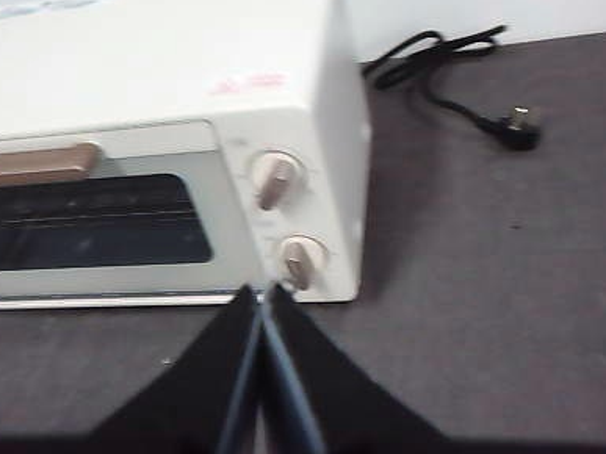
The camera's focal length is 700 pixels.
**If the hand keeps moving straight where it points, how far until the fingertips are level with the oven in centimetres? A rough figure will do.**
Something like 31 centimeters.

**How far left or right should I steer the arm to line up with the oven in centimetres? A rough figure will do.**
I'd say 9 centimeters left.

